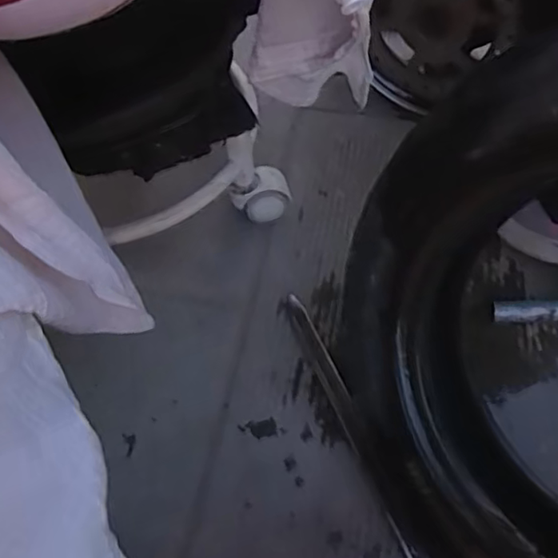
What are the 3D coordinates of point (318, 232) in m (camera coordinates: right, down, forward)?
(0.042, -0.050, 0.645)

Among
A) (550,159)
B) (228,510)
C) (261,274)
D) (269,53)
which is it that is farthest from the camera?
(261,274)

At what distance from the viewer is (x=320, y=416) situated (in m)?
0.529

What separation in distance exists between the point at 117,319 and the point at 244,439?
0.219 metres

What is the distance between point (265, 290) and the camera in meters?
0.604

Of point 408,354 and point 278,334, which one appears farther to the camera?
point 278,334

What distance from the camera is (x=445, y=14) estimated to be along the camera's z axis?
59.3 cm

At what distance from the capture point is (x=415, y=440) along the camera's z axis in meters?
0.422

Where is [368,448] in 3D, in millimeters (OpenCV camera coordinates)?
(76, 144, 508)

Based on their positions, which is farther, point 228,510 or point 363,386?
point 363,386

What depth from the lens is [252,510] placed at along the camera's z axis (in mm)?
482

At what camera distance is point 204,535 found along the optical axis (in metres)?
0.473

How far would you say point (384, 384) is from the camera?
42.8 centimetres

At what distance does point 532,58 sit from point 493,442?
26.5 cm

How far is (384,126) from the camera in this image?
2.374 feet

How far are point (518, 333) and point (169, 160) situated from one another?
1.198ft

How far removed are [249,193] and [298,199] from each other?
0.230ft

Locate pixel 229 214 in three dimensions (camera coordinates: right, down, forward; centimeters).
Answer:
(-5.5, -7.0, 64.6)

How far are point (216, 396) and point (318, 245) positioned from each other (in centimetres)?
19.8

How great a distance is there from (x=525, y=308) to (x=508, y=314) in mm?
15

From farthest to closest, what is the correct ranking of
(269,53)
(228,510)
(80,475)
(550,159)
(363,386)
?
(363,386), (228,510), (269,53), (550,159), (80,475)

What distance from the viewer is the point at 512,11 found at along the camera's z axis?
0.567m

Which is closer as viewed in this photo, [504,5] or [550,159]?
[550,159]
